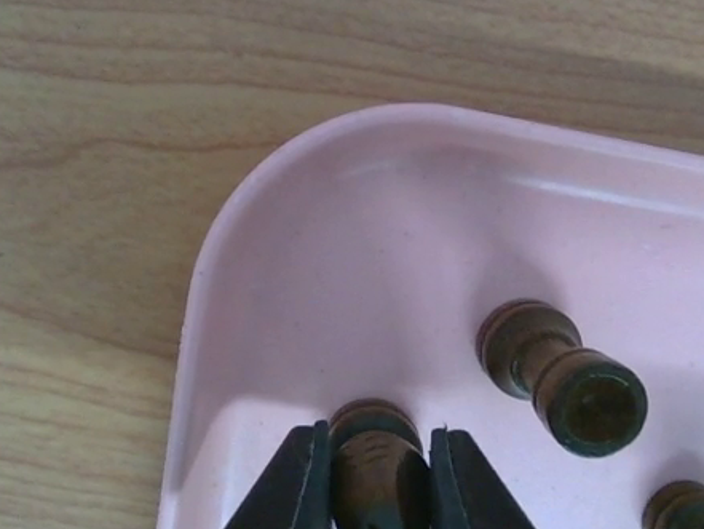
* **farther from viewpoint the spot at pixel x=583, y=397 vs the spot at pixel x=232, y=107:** the spot at pixel x=232, y=107
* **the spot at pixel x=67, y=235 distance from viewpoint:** 4.1 in
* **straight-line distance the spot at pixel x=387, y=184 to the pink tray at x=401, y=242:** 0.4 in
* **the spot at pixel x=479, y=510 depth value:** 2.6 in
